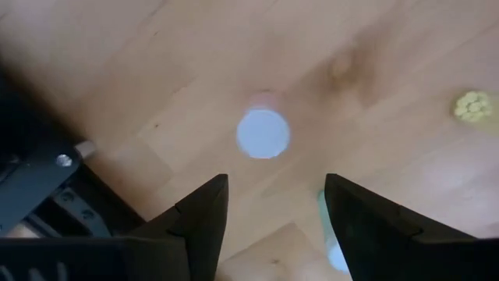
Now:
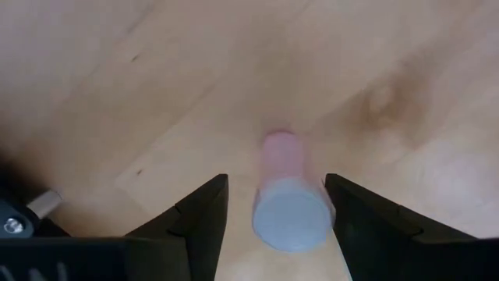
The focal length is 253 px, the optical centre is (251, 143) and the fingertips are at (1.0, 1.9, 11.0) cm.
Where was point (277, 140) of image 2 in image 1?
[262, 98]
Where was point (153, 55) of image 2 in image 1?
[169, 32]
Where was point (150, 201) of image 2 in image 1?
[167, 150]
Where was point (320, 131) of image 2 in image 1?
[294, 91]
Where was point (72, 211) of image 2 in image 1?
[104, 158]
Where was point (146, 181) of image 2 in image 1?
[163, 133]
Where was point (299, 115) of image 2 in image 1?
[278, 79]
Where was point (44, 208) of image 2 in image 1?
[84, 152]
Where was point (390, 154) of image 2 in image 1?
[349, 111]
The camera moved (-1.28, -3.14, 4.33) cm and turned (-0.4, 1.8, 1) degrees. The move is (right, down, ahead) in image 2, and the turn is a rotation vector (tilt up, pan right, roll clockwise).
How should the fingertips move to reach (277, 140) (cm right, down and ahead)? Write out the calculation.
Match in image 1: (262, 98)
Lens distortion: small
Corrected for the turn = (262, 98) rotated by (0.4, -1.8, -1) degrees = (253, 96)
Disparity in y = 96 - 140 = -44 px
Pixels from centre = 96 - 143 = -47 px
Depth = (focal length * move down - pixels from centre * move ahead) / disparity = (253 * (-3.14) - (-47) * 4.33) / (-44) = (-794.42 - (-203.51)) / (-44) = -590.91 / (-44) = 13.4 cm
Right of the camera = (x - centre x) * depth / focal length = (277 - 251) * 13.4 / 253 = 1.4 cm
Down from the camera = (y - centre y) * depth / focal length = (140 - 143) * 13.4 / 253 = -0.2 cm
From the fingertips = (right, down, depth) - fingertips = (1.4, -0.2, 13.4) - (1.0, 1.9, 11.0) = (0.4, -2.1, 2.4) cm
Between the fingers? no
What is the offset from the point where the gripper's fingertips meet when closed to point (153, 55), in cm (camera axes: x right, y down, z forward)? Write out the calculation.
Match in image 1: (169, 32)
Lens distortion: small
Corrected for the turn = (169, 32) rotated by (0.4, -1.8, -1) degrees = (158, 30)
Disparity in y = 30 - 55 = -25 px
Pixels from centre = 30 - 143 = -113 px
Depth = (focal length * move down - pixels from centre * move ahead) / disparity = (253 * (-3.14) - (-113) * 4.33) / (-25) = (-794.42 - (-489.29)) / (-25) = -305.13 / (-25) = 12.2 cm
Right of the camera = (x - centre x) * depth / focal length = (153 - 251) * 12.2 / 253 = -4.7 cm
Down from the camera = (y - centre y) * depth / focal length = (55 - 143) * 12.2 / 253 = -4.2 cm
From the fingertips = (right, down, depth) - fingertips = (-4.7, -4.2, 12.2) - (1.0, 1.9, 11.0) = (-5.7, -6.1, 1.2) cm
Between the fingers? no
